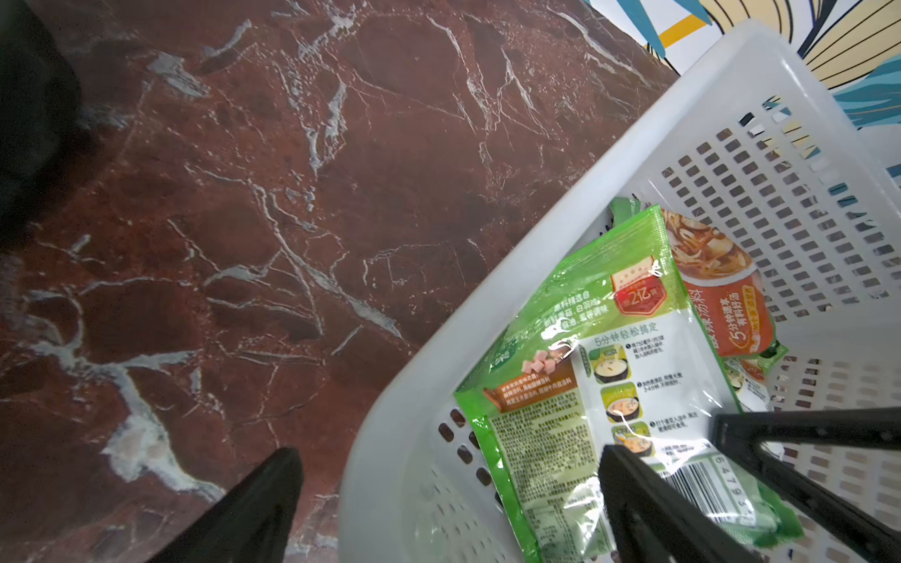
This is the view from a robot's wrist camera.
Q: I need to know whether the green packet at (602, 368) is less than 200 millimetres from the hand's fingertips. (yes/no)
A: Yes
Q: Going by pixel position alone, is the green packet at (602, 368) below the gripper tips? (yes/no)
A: No
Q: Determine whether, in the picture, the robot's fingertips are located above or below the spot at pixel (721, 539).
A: Above
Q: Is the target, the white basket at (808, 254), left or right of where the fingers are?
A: right
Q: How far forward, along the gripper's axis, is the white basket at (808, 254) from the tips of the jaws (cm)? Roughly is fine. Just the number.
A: 16
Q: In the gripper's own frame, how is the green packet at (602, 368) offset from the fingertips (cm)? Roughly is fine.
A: 8 right, 2 down, 6 forward
